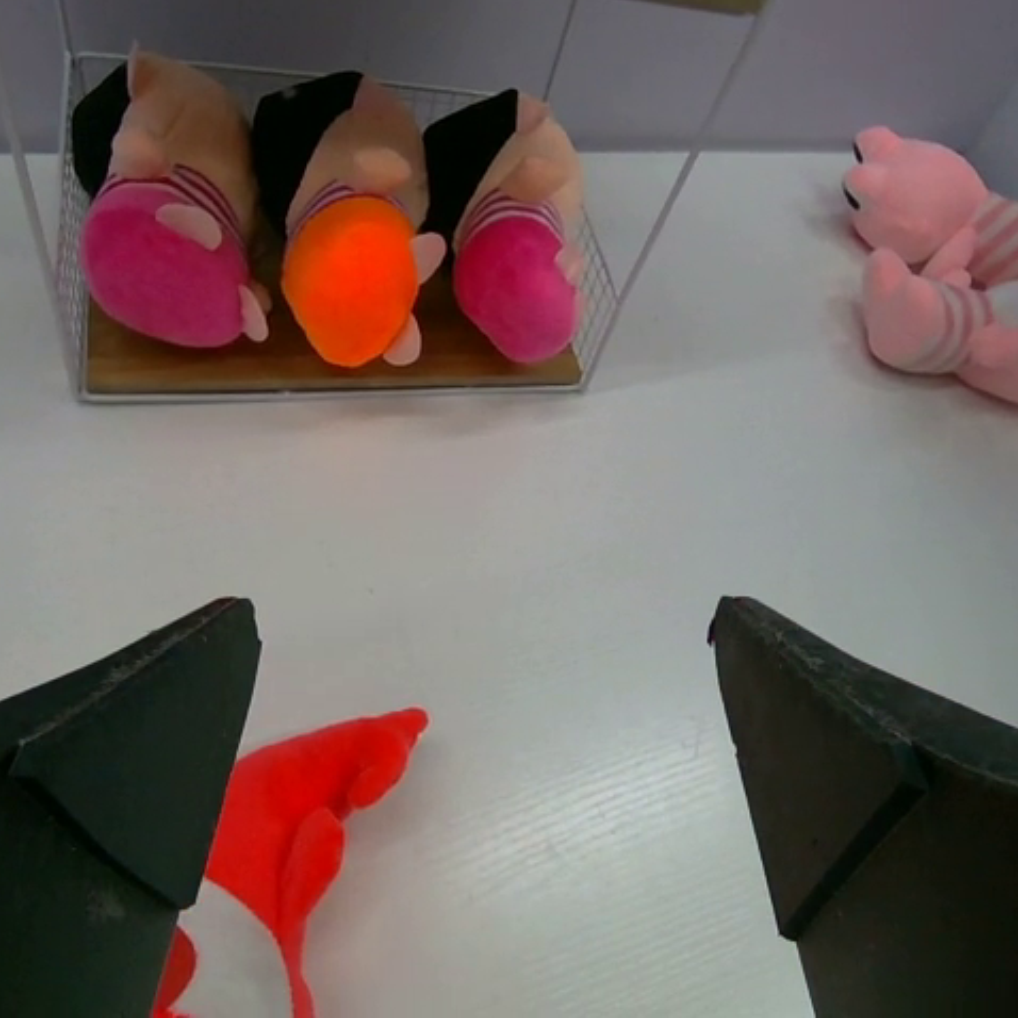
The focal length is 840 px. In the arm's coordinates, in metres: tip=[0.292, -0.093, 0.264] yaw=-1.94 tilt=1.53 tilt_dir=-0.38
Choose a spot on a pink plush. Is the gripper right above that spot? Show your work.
Pink plush: at (514, 292)
Spot straight below the gripper: (364, 906)
Error right in the image ≈ 0.040 m
Error up in the image ≈ 0.276 m
Image right, in the arm's axes = (cos(yaw), sin(yaw)) = (cos(-1.94), sin(-1.94)) = (-0.361, -0.933)
Image up, in the arm's axes = (-sin(yaw), cos(yaw)) = (0.933, -0.361)
Move = error right · image right + error up · image up = 0.040 · (-0.361, -0.933) + 0.276 · (0.933, -0.361) = (0.243, -0.137) m
Goal = tip + move = (0.292, -0.093) + (0.243, -0.137) = (0.535, -0.230) m
Distance to move = √(0.243² + (-0.137)²) = 0.279 m
Lined up (within 0.02 m)? 0.279 ≥ 0.02, so no
